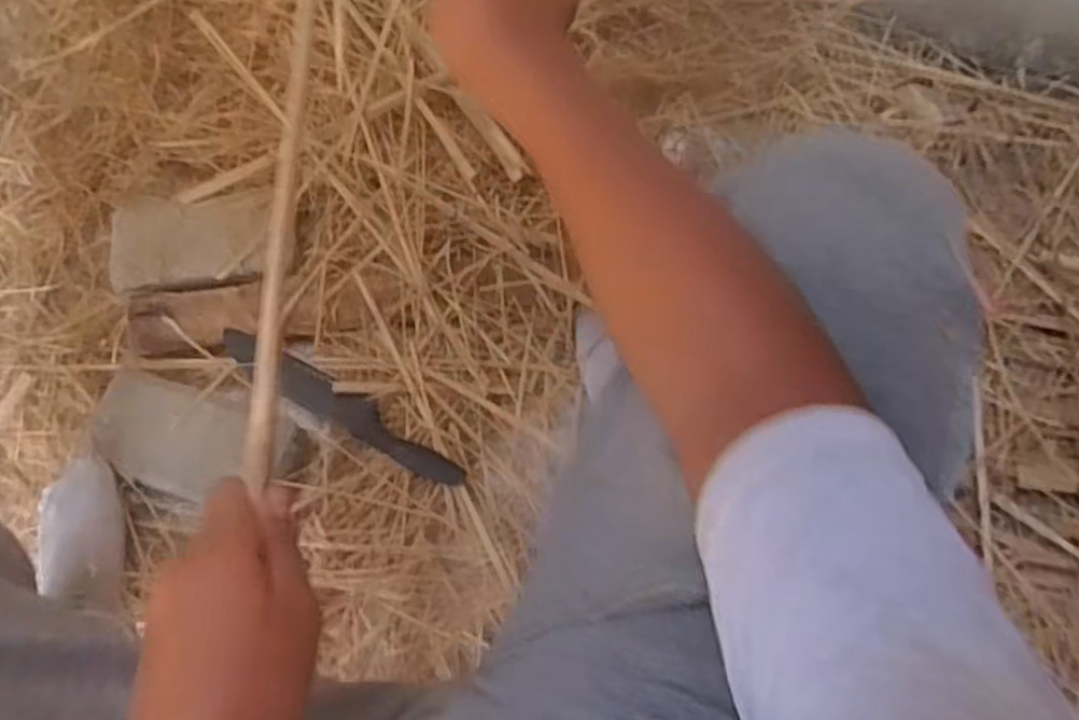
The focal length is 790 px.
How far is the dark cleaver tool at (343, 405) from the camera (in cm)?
82.5
